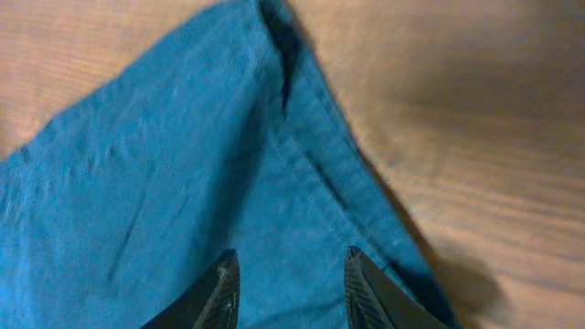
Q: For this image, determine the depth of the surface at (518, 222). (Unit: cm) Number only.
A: 15.0
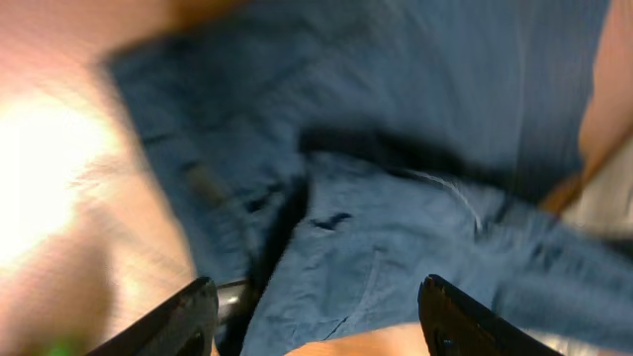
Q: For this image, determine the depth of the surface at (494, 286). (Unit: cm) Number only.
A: 34.6
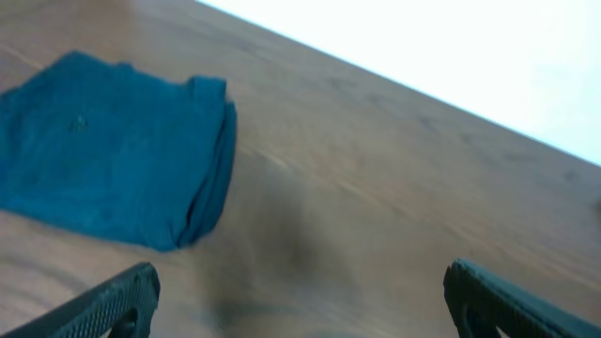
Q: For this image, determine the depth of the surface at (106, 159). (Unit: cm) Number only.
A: 34.6
